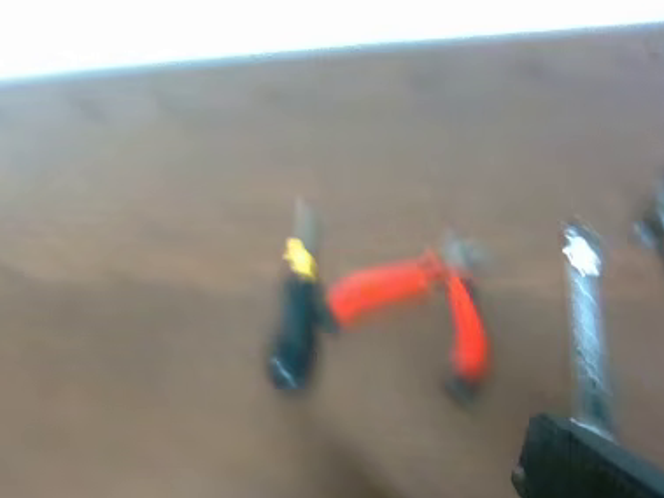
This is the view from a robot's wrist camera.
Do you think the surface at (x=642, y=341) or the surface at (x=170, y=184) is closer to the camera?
It's the surface at (x=642, y=341).

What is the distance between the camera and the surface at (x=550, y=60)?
Around 21.3 inches.

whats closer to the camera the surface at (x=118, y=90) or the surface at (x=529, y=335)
The closer one is the surface at (x=529, y=335).

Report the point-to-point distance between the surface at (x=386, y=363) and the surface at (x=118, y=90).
Estimated: 18.6 inches.

